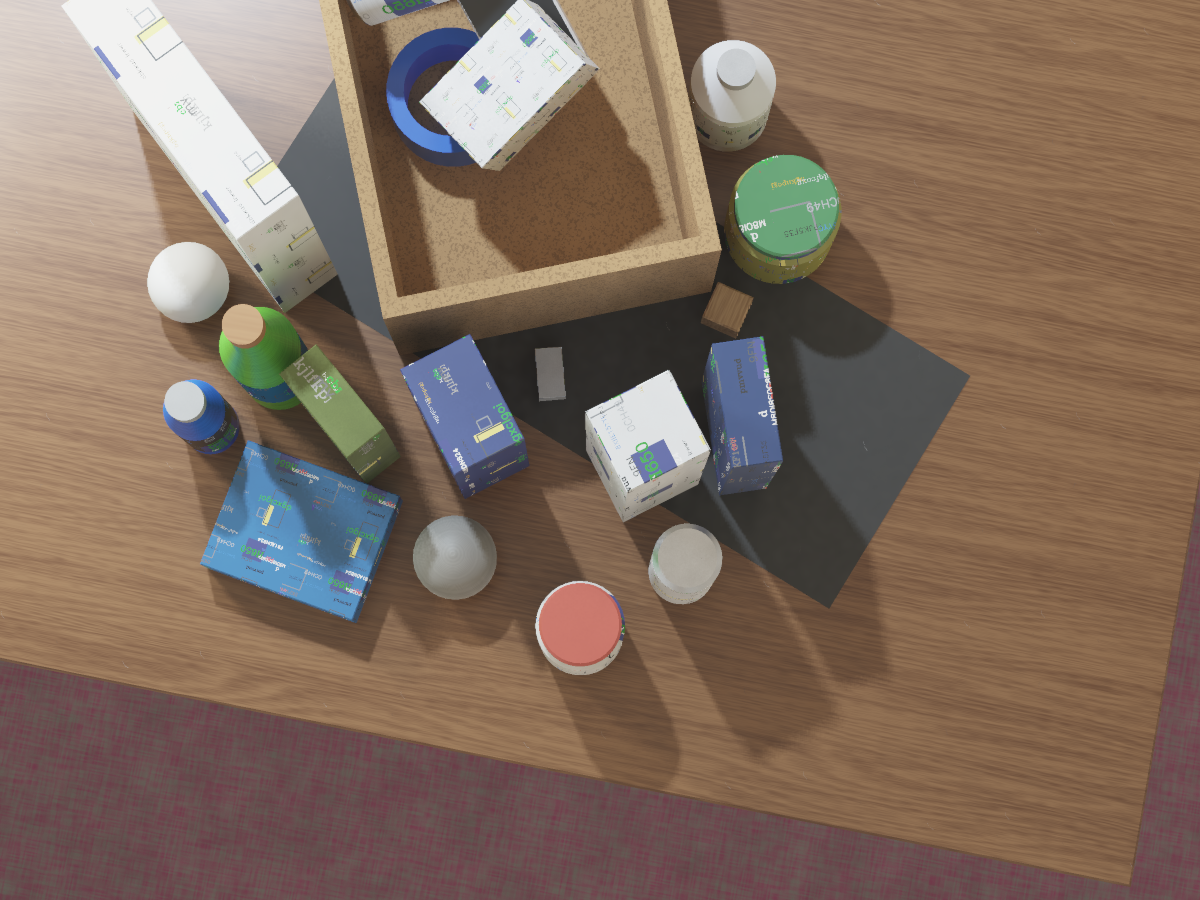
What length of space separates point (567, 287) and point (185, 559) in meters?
0.394

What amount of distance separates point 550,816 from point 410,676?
87.9cm

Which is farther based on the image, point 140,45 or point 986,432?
point 986,432

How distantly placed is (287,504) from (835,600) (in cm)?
44.6

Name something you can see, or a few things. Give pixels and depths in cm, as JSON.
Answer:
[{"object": "box", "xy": [741, 416], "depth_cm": 192.6}]

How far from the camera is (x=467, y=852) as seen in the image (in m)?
2.924

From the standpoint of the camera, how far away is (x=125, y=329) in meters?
2.122

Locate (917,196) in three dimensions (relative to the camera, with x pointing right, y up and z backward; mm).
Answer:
(261, 209, -2139)

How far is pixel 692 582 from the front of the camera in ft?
6.443

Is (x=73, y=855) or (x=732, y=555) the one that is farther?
(x=73, y=855)

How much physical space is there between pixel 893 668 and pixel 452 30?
2.054 feet

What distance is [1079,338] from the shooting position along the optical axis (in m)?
2.125

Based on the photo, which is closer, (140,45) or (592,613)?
(140,45)

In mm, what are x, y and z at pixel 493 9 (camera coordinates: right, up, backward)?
(-84, 349, -2060)

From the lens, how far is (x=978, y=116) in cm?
214.7

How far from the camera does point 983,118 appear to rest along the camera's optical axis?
214.7cm

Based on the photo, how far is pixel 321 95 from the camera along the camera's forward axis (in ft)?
7.044

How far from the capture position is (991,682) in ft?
6.854
